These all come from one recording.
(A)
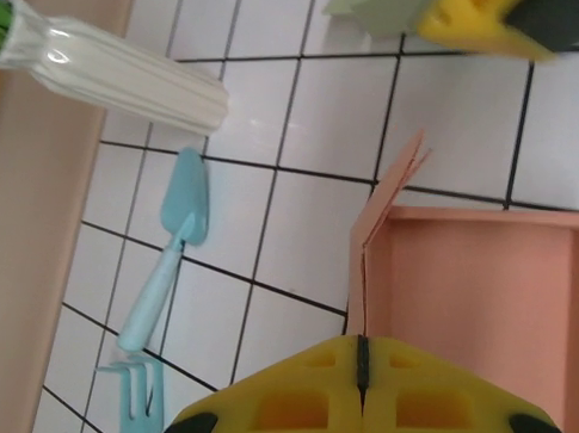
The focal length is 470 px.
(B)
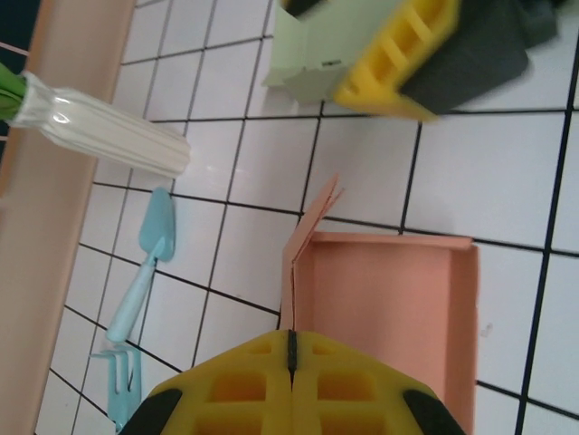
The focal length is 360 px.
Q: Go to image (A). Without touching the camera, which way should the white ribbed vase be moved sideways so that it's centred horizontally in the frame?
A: right
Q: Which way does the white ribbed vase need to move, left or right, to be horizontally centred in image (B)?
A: right
